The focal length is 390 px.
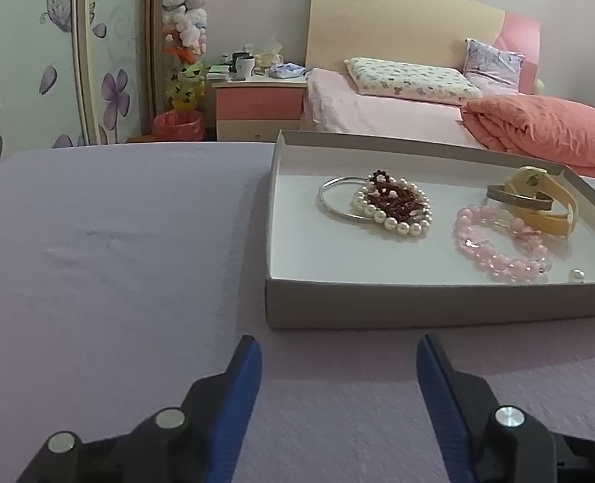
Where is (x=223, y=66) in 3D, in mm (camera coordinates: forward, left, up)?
(1851, 405, 912)

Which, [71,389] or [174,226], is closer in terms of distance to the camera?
[71,389]

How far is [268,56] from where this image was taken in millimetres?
1891

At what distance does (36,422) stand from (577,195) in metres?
0.491

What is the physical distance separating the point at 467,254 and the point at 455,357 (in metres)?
0.100

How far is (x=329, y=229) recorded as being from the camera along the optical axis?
277mm

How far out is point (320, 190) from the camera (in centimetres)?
31.5

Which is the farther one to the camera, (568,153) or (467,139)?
(467,139)

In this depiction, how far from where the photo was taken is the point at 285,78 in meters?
1.796

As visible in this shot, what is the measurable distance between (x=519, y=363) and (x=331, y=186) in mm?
207

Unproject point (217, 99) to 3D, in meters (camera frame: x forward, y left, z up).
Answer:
(1.794, 0.405, 0.697)

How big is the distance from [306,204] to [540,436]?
25.4 cm

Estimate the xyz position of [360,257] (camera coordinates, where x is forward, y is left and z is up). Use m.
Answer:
(0.252, -0.041, -0.011)

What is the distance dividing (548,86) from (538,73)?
5.19 inches

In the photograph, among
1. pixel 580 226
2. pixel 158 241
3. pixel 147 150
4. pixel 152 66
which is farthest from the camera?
pixel 152 66

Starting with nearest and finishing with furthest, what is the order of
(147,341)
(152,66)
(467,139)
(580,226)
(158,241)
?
(147,341) → (158,241) → (580,226) → (467,139) → (152,66)

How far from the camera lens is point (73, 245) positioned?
0.250 m

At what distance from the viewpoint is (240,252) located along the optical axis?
0.252m

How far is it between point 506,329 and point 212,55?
2169 millimetres

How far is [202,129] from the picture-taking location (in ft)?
6.025

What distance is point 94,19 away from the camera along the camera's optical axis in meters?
1.153

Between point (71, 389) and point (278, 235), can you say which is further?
point (278, 235)

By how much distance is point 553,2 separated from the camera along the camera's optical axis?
5.780ft
